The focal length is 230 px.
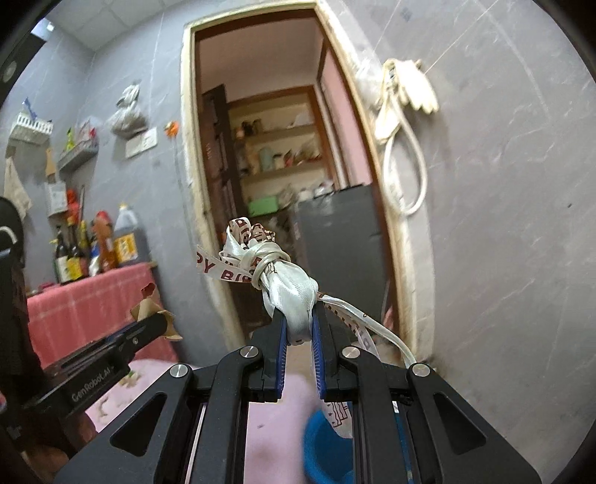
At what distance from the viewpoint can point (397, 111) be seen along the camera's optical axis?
0.582 meters

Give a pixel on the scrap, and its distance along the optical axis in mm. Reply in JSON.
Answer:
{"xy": [148, 305], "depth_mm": 152}

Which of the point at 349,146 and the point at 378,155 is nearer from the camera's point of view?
the point at 378,155

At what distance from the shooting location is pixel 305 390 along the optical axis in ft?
1.202

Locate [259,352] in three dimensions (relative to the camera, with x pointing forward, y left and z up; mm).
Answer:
(77, 13, -38)

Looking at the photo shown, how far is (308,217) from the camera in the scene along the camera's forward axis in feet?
3.706

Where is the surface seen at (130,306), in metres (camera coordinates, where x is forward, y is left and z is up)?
(0.554, 0.506, -0.180)

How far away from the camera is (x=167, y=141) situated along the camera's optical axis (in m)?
0.728

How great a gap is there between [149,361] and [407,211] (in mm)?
865

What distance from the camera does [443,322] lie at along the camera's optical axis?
2.420ft

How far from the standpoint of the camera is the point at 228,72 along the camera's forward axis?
1556mm

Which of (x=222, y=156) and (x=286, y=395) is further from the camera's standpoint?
(x=222, y=156)

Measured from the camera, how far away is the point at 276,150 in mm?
2010

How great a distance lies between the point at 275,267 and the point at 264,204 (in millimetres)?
1775

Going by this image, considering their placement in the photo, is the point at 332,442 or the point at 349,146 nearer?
the point at 332,442

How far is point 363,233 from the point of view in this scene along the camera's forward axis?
115.8cm

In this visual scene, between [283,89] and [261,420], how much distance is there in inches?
93.36

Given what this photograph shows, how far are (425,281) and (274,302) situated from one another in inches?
33.75
